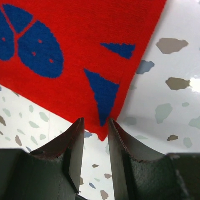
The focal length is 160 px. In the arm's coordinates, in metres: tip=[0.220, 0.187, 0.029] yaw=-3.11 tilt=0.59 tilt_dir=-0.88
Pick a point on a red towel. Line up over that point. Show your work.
Red towel: pixel (65, 33)
Where the gripper would land: (102, 113)
Offset right in the image ≈ -0.035 m
Offset up in the image ≈ 0.074 m
Image right, in the arm's axes = (cos(yaw), sin(yaw)) = (cos(-3.11), sin(-3.11)) = (-1.000, -0.032)
Image up, in the arm's axes = (-sin(yaw), cos(yaw)) = (0.032, -1.000)
Move = offset right * image right + offset up * image up = -0.035 * (-1.000, -0.032) + 0.074 * (0.032, -1.000) = (0.037, -0.073) m
New position = tip + move = (0.220, 0.187) + (0.037, -0.073) = (0.257, 0.114) m
Length of the move = sqrt(0.037^2 + (-0.073)^2) = 0.082 m
Lined up before the move (within 0.02 m)? 0.082 >= 0.02, so no
